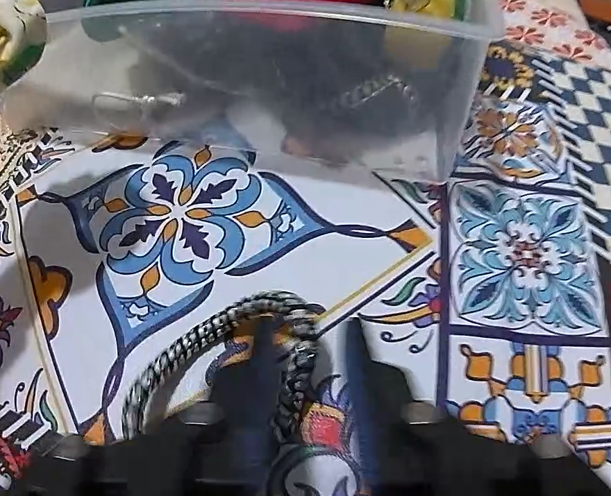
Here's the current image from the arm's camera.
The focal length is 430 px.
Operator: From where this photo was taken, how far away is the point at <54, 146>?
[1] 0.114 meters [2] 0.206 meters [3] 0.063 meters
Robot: 2
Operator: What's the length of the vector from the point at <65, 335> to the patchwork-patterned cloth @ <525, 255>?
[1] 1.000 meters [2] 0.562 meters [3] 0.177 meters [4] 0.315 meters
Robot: 3
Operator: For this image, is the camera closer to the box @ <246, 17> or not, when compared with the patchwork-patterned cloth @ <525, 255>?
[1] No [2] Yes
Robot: 2
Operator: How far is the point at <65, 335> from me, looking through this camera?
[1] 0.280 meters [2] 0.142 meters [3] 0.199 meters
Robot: 2
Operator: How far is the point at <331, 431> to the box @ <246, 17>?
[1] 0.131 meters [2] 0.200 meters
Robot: 1
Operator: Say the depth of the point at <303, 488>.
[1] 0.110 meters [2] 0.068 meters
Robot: 1
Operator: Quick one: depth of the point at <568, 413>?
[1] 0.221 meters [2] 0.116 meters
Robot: 2
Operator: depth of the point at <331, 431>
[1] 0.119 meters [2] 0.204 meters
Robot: 1
